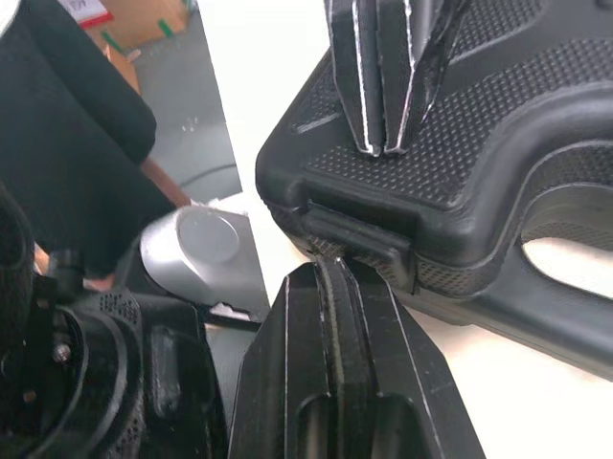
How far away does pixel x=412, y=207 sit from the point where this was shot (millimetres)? 78 millimetres
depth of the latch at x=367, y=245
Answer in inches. 3.5 inches
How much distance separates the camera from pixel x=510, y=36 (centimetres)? 8.8 centimetres
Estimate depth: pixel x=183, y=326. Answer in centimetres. 27.4 centimetres
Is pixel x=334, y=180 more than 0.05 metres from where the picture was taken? yes
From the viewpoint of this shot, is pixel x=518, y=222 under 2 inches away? no
